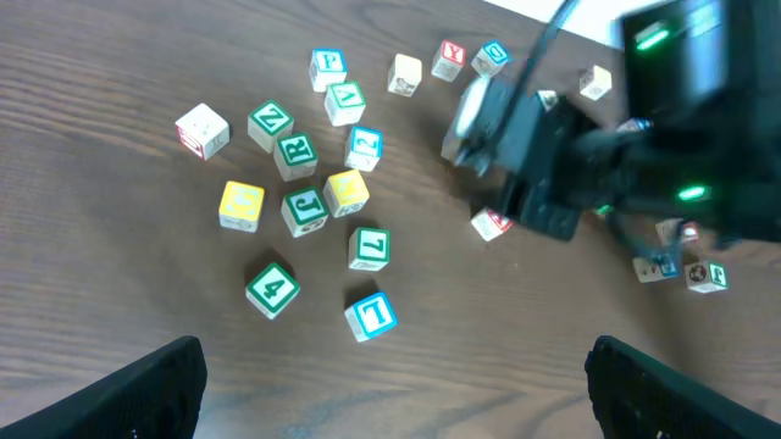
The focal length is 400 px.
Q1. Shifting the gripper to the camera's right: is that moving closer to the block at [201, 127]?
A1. No

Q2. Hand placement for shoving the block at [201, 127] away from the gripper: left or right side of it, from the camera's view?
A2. Right

